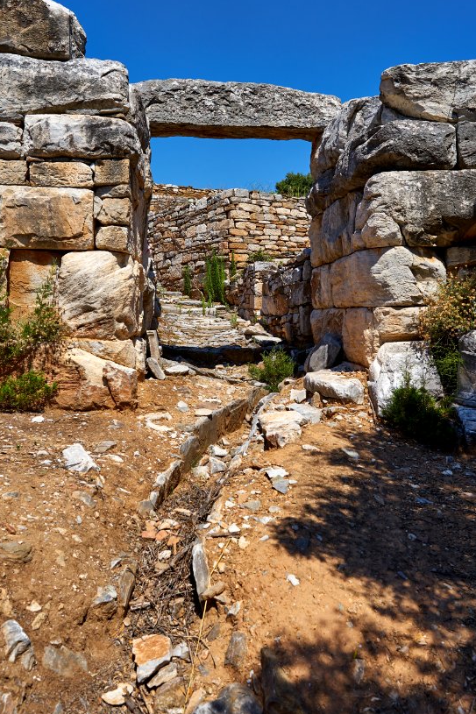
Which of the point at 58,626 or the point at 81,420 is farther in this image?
the point at 81,420

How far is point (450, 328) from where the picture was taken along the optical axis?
4.54 meters

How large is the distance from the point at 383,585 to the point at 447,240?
3556 millimetres

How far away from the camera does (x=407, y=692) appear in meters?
1.88

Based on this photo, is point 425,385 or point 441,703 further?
point 425,385

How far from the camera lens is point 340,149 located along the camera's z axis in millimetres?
5509

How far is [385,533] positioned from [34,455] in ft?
6.89

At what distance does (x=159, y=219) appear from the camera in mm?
15182

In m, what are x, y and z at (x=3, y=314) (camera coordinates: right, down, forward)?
(-1.89, -0.35, 3.97)

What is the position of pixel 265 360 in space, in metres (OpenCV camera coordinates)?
(0.35, 0.04, 6.45)

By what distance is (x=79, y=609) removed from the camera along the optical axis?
221cm

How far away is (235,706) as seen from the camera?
1.91 m

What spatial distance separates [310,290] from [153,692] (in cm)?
607

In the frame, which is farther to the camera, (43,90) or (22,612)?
(43,90)

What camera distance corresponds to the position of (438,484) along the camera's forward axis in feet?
11.0

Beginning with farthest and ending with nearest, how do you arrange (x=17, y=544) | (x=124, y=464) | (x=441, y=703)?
1. (x=124, y=464)
2. (x=17, y=544)
3. (x=441, y=703)

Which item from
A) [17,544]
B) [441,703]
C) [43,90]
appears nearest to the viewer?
[441,703]

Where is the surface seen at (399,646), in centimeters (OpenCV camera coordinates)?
(64, 114, 205)

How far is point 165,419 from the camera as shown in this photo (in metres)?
4.32

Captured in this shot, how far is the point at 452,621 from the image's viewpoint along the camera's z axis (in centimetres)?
213

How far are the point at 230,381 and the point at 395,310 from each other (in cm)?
233

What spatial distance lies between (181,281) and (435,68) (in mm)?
10130

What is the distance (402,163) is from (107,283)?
2995 mm
